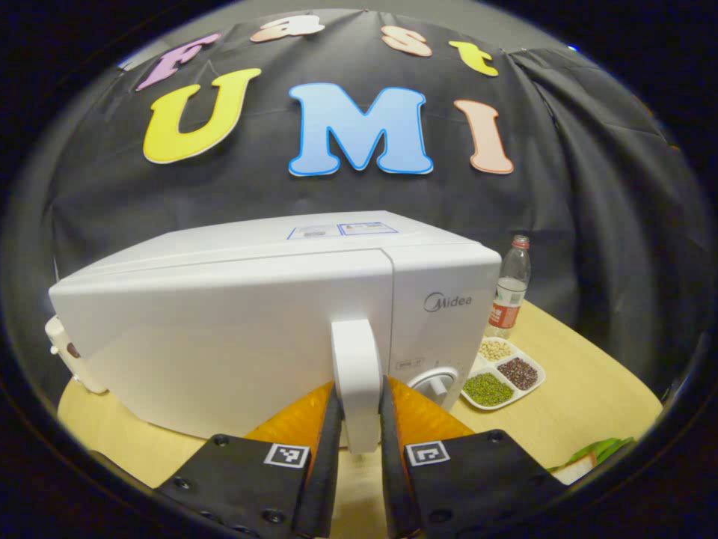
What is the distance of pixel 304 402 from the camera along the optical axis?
0.10 m

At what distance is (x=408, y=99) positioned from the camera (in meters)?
0.48

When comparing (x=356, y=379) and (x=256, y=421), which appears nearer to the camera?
(x=356, y=379)

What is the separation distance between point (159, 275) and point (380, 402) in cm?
15.0

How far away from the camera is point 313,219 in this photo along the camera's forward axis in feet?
0.89

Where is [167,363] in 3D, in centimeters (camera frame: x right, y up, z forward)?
(-13.6, -7.5, 11.6)

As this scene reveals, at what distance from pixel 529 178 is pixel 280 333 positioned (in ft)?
2.69

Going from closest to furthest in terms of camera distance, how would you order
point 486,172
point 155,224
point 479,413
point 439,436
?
1. point 439,436
2. point 479,413
3. point 155,224
4. point 486,172

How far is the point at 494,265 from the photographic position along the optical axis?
132 mm

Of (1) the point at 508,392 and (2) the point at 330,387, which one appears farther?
(1) the point at 508,392

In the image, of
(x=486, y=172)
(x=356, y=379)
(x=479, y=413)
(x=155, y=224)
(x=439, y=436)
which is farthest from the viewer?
(x=486, y=172)

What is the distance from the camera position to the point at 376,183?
0.54 m

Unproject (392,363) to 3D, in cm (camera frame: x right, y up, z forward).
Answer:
(2.2, -6.9, 14.4)

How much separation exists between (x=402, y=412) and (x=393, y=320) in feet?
0.19

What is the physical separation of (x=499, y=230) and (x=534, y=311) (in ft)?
0.92

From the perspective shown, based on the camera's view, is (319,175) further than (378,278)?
Yes

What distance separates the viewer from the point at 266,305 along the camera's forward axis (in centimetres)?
11.5

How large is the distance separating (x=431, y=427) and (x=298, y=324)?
8.9 centimetres

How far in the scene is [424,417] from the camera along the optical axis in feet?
0.29

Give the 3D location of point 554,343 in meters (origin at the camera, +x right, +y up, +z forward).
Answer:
(0.420, -0.177, 0.359)

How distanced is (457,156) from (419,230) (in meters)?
0.52

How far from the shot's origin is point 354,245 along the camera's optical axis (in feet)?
0.47

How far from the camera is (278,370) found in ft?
0.43
